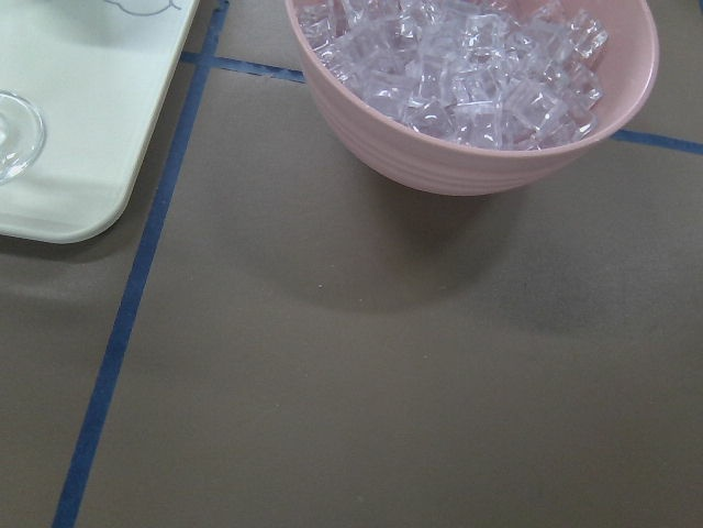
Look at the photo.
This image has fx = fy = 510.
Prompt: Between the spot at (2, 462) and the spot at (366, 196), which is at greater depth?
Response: The spot at (366, 196) is deeper.

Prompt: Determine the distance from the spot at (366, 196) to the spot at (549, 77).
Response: That's roughly 12.9 cm.

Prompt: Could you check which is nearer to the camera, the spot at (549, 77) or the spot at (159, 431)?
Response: the spot at (159, 431)

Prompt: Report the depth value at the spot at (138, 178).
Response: Approximately 31.1 cm.

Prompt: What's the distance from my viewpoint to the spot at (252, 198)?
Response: About 31.5 cm from the camera.

